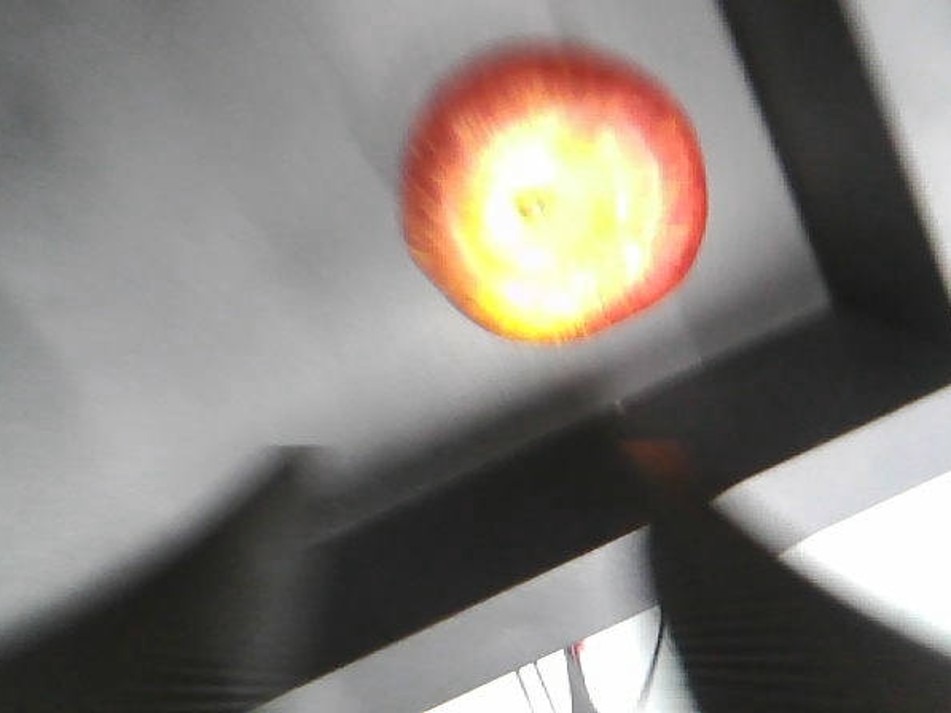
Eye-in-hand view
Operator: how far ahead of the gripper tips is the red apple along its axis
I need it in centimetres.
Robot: 6.1 centimeters
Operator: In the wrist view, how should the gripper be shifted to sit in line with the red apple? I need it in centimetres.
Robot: 1.9 centimeters right, 3.6 centimeters up
